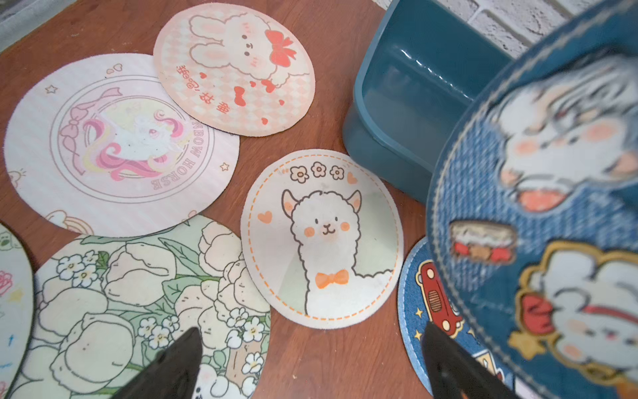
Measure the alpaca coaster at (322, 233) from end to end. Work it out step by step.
Physical span ≈ 17.3 cm
Endpoints: (245, 254), (400, 223)
Span in pixels = √((400 - 245)² + (254 - 223)²) = 158 px
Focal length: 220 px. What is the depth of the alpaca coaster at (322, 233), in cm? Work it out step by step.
Distance from the camera = focal length · physical span / span in pixels = 220 · 17.3 / 158 = 24.1 cm
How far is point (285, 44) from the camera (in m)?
0.29
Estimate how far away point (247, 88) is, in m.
0.25
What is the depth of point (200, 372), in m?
0.17
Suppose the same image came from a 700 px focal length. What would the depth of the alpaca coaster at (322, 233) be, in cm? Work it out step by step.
Distance from the camera = focal length · physical span / span in pixels = 700 · 17.3 / 158 = 76.6 cm
